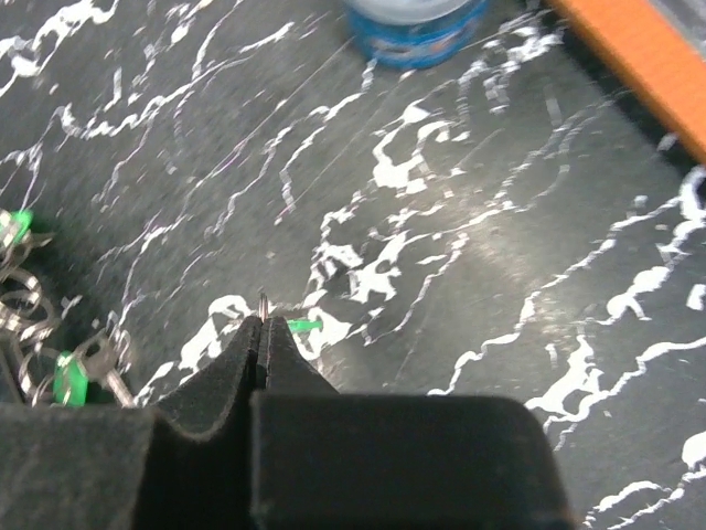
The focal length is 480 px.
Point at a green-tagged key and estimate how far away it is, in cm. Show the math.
Pixel: (71, 381)
Edges: (54, 376), (89, 382)
Span in pixels = sqrt((89 - 54)^2 + (382 - 376)^2) = 36 px
Real span: about 2.0 cm
Distance from the camera = focal length * real span / span in pixels = 480 * 2.0 / 36 = 26.7 cm
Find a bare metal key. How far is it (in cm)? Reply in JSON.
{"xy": [96, 356], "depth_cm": 27.5}
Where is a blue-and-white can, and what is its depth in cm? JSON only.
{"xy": [408, 32], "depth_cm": 18.5}
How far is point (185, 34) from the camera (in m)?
0.252
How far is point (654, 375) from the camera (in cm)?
21.0
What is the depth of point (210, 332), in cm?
25.8
